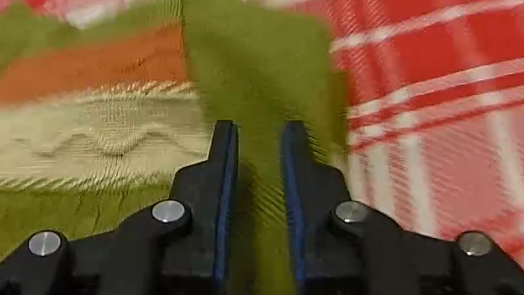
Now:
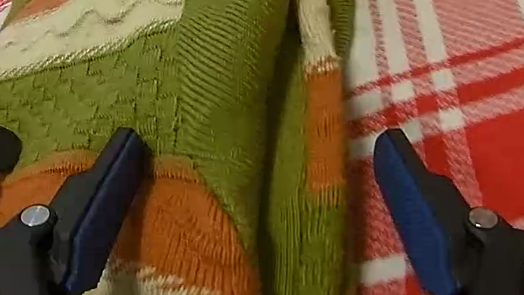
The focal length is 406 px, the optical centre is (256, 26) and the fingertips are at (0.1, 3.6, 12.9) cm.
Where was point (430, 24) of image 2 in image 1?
[425, 202]
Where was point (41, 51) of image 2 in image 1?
[14, 165]
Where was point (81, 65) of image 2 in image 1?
[70, 197]
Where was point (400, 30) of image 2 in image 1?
[394, 203]
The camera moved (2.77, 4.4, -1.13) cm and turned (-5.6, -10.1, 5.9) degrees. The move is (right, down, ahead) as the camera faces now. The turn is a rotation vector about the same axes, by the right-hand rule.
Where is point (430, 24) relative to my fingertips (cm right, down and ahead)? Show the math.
In image 1: (425, 202)
Lens distortion: too large to triangulate
Estimated depth: about 13.6 cm
Right of the camera: about 6.2 cm
Down from the camera: about -0.1 cm
From the fingertips = (right, down, depth) - fingertips = (6.2, -0.1, 13.6) - (0.1, 3.6, 12.9) = (6.1, -3.7, 0.7) cm
Would closing now pinch that exact spot? no
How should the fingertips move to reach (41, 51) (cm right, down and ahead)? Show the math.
In image 1: (14, 165)
Lens distortion: too large to triangulate
Estimated depth: about 17.4 cm
Right of the camera: about -10.3 cm
Down from the camera: about 1.2 cm
From the fingertips = (right, down, depth) - fingertips = (-10.3, 1.2, 17.4) - (0.1, 3.6, 12.9) = (-10.4, -2.4, 4.5) cm
Would closing now pinch that exact spot? no
